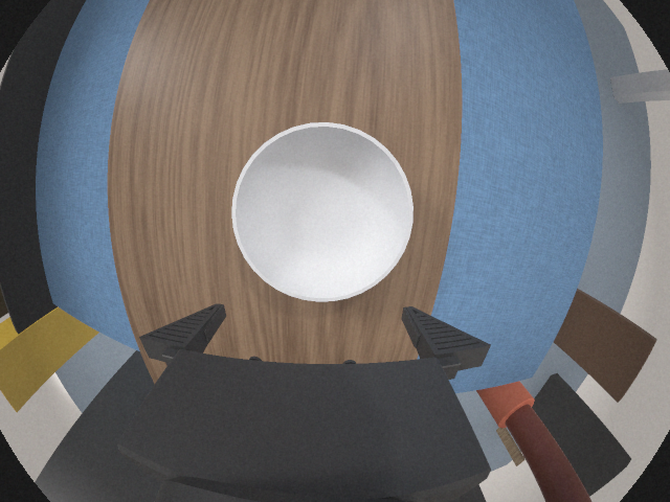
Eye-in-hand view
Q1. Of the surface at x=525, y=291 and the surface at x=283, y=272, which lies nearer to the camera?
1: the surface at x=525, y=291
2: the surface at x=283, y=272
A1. 2

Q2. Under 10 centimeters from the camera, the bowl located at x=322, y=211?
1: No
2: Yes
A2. 1

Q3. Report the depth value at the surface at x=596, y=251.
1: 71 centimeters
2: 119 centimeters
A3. 2

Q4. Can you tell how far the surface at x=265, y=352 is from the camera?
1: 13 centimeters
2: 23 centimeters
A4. 2

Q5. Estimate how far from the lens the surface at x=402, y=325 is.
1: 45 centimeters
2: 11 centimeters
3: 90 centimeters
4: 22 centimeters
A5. 4

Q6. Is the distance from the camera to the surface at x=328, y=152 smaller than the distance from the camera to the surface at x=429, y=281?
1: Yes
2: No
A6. 1

